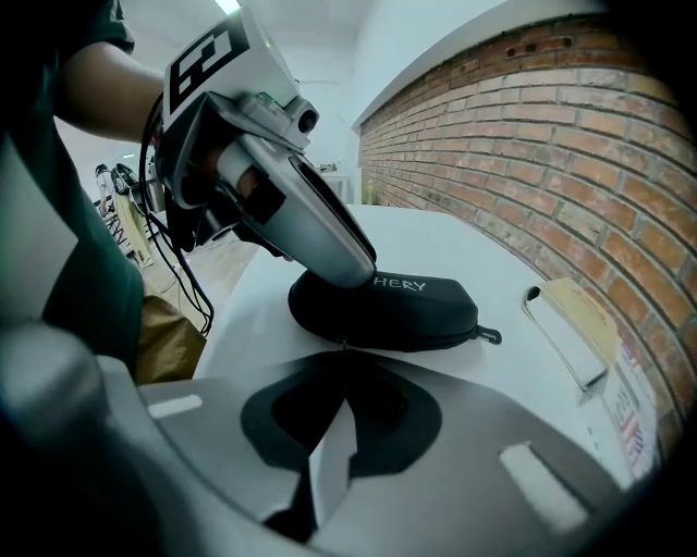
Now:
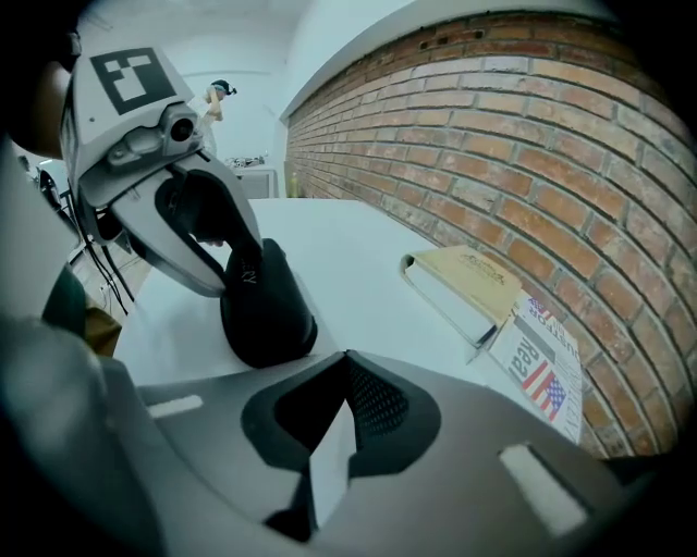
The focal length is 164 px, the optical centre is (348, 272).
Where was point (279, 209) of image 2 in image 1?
[374, 216]
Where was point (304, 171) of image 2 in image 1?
[379, 179]
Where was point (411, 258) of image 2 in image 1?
[536, 290]
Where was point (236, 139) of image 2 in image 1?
[310, 146]
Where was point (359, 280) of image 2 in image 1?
[486, 308]
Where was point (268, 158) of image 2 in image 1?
[340, 165]
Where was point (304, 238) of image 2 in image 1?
[414, 252]
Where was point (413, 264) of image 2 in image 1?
[537, 297]
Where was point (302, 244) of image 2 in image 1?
[415, 258]
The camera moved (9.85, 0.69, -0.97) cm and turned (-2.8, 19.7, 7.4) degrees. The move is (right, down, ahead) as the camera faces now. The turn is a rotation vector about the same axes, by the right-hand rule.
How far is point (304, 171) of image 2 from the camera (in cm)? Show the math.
In image 1: (379, 179)
Lens distortion: too large to triangulate
Depth by eye: about 132.8 cm
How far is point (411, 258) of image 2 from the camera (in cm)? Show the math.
In image 1: (536, 290)
Lens distortion: too large to triangulate
Depth by eye: about 24.3 cm
